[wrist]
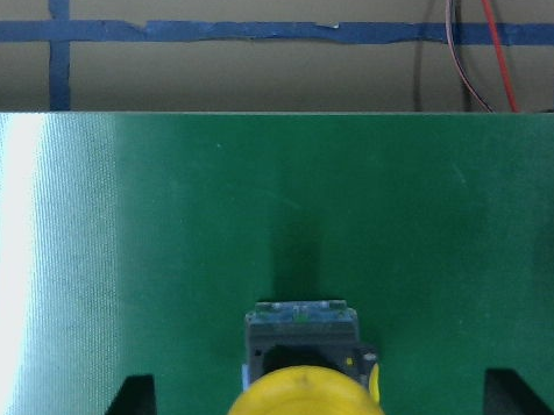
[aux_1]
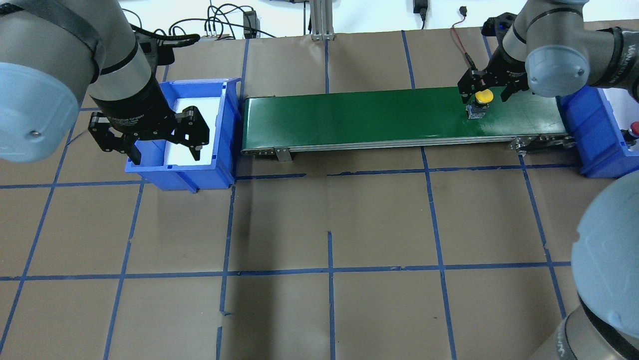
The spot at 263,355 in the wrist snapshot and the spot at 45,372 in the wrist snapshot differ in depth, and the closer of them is the spot at 263,355 in the wrist snapshot.
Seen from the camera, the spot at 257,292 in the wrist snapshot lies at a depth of 19 centimeters.
